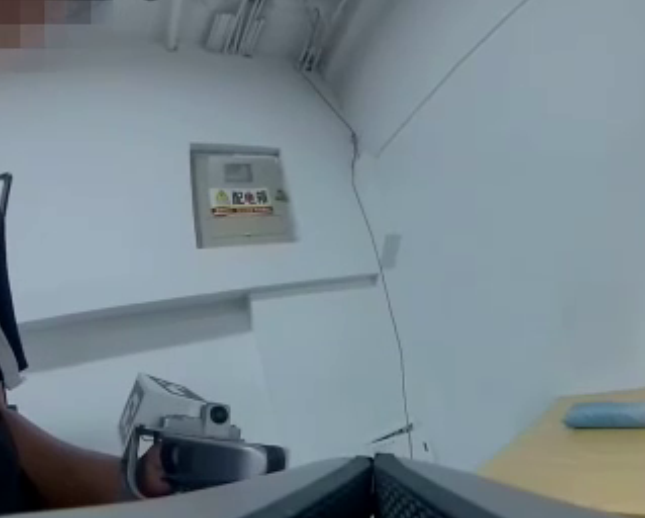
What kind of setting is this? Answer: It is an indoor room with plain, pale walls and exposed pipes or fittings near the ceiling.
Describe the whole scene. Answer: The view looks up at the corner of a room, where a metal panel with a Chinese label is set into the wall and a thin cable hangs down. At the lower left, a person's arm reaches in, with a handheld device that has a small camera on it. A wooden-looking tabletop with a rolled or folded item on it is at the right, and dark gripper parts are along the bottom edge.
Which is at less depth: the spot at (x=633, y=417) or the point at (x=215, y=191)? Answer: spot at (x=633, y=417)
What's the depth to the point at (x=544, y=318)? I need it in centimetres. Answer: 86.8
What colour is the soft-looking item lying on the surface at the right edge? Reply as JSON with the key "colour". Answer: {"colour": "blue"}
